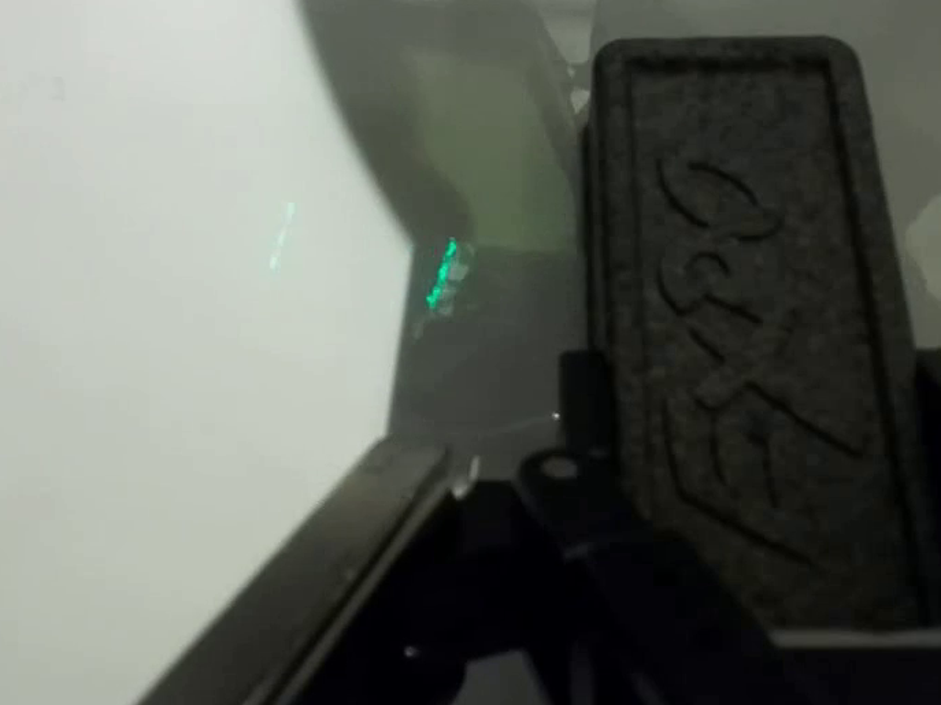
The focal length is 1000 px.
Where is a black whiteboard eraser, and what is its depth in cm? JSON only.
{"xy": [751, 285], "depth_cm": 15.8}
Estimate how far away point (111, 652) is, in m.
0.166
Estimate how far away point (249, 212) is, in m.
0.198
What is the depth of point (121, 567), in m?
0.171
